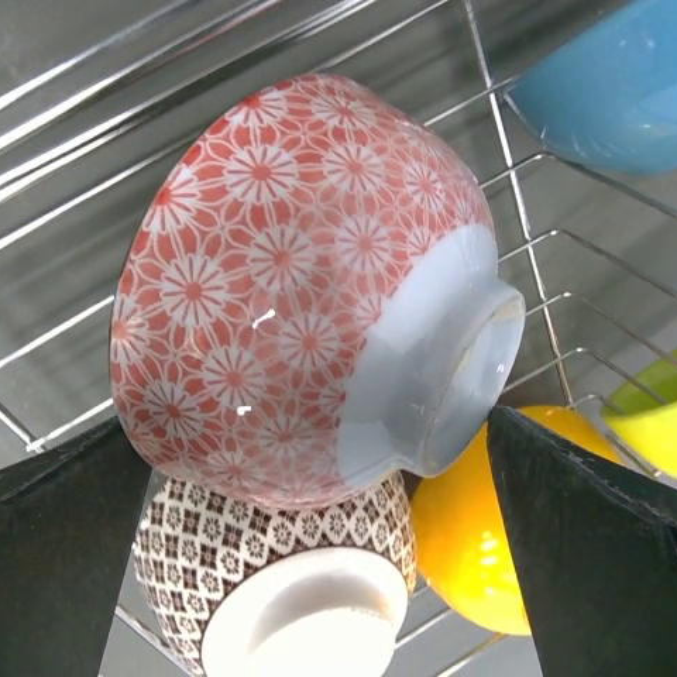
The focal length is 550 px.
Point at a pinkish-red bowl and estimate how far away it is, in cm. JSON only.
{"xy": [294, 282], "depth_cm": 10.4}
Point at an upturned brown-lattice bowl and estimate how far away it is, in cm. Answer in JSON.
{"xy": [279, 566], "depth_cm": 17.3}
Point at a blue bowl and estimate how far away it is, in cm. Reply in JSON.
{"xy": [645, 72], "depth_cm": 13.3}
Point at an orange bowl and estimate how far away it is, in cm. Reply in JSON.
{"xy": [490, 552], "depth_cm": 21.6}
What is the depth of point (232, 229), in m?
0.103
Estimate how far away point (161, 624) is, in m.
0.192
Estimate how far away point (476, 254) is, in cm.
12.5
